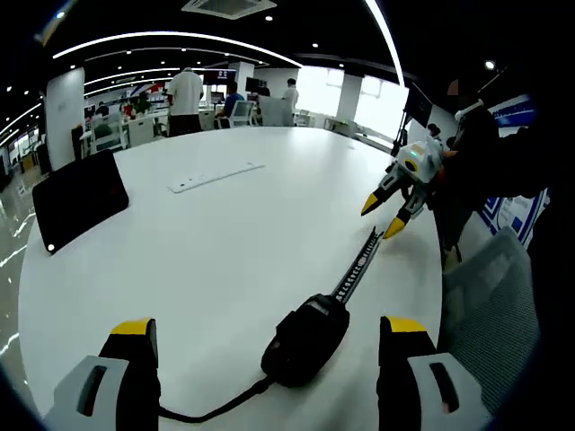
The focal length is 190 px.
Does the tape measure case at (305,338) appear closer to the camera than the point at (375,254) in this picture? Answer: Yes
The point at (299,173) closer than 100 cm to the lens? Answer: Yes
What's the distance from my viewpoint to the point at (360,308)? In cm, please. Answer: 22.3
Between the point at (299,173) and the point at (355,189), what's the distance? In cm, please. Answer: 17.5
